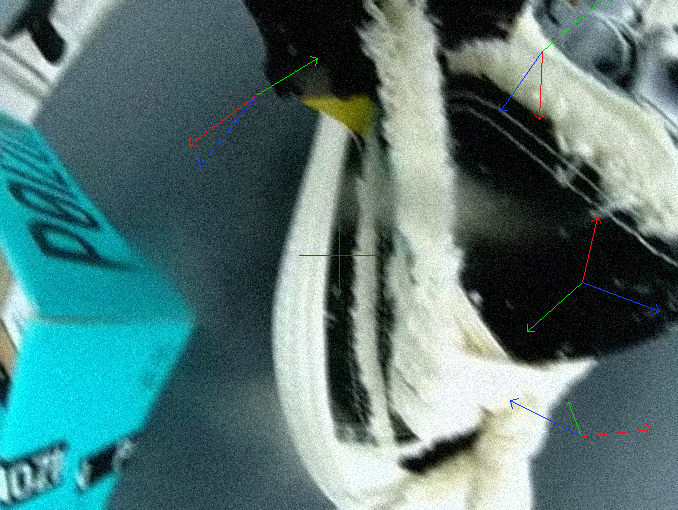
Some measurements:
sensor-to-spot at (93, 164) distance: 32 centimeters
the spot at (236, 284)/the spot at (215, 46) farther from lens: the spot at (215, 46)
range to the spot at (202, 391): 27 centimeters
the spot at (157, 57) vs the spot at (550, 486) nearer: the spot at (550, 486)
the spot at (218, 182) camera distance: 29 centimeters
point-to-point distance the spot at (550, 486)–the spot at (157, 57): 55 centimeters
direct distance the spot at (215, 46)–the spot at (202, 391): 32 centimeters
